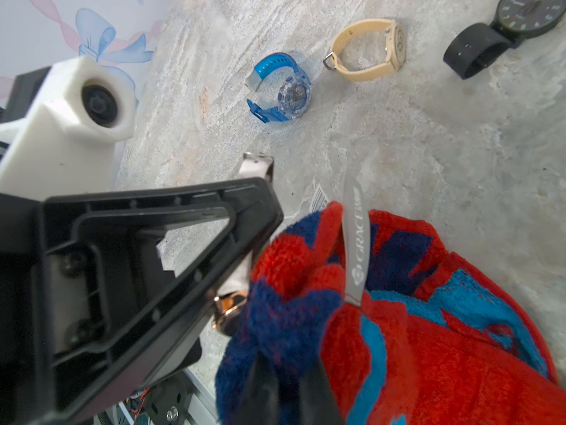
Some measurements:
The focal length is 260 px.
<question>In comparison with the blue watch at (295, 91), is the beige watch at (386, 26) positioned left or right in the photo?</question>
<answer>Right.</answer>
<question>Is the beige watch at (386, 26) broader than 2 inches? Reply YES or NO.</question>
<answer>YES.</answer>
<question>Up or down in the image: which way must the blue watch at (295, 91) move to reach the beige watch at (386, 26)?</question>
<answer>Up.</answer>
